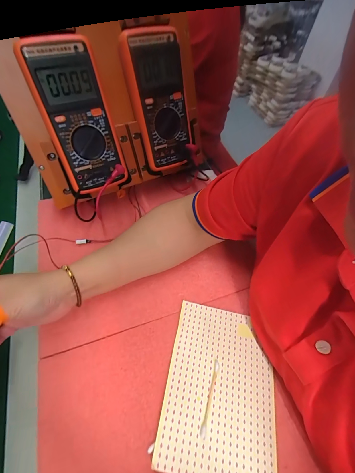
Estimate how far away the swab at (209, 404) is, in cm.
24.9
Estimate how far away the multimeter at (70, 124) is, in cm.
29.0
